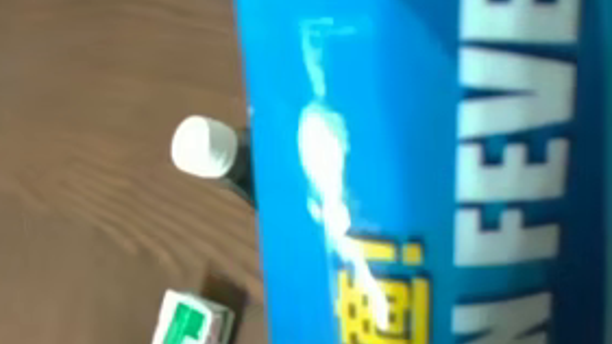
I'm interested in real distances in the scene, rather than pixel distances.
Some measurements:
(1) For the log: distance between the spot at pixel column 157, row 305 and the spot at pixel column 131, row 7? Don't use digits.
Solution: two hundred ninety-three millimetres
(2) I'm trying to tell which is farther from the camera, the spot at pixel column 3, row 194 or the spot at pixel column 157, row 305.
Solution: the spot at pixel column 3, row 194
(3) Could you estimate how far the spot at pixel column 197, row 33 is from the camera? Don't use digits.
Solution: six hundred nineteen millimetres
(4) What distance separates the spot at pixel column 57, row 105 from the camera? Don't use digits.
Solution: seven hundred sixty-eight millimetres
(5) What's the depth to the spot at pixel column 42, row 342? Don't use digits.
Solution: six hundred eighty-eight millimetres
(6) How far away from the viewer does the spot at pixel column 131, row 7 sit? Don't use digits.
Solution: seven hundred seven millimetres
